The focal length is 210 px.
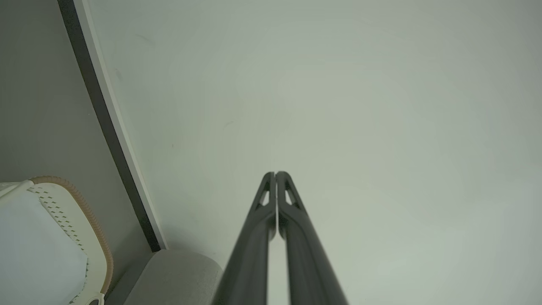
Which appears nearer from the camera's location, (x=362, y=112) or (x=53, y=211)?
(x=53, y=211)

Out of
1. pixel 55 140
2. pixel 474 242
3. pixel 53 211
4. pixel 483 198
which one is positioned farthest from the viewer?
pixel 474 242

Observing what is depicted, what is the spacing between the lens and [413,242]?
30.44 inches

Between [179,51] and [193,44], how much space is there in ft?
0.130

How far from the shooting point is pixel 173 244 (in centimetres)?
82.1

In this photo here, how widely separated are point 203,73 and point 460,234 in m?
1.043

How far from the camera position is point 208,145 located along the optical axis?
0.607 m

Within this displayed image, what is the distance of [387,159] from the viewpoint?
2.016 feet

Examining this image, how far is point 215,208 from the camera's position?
723 millimetres

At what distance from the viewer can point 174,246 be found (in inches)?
32.61

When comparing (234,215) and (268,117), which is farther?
(234,215)

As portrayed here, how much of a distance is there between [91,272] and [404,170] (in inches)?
34.08

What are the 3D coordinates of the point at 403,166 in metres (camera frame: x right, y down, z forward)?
(0.402, 0.012, 0.625)

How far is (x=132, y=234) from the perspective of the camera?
713mm

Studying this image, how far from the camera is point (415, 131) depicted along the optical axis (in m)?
0.573

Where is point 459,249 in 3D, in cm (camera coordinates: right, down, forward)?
(74.6, 34.7, 78.9)

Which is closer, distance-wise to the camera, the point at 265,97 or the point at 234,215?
the point at 265,97

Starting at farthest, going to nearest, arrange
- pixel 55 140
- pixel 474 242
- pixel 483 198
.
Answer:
pixel 474 242
pixel 483 198
pixel 55 140

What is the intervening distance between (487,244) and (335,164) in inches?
29.50

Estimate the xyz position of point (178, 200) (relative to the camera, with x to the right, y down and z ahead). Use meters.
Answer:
(-0.325, 0.132, 0.712)

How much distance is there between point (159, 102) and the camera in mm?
552

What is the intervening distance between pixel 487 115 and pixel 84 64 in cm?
108.6

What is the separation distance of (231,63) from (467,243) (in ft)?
3.493
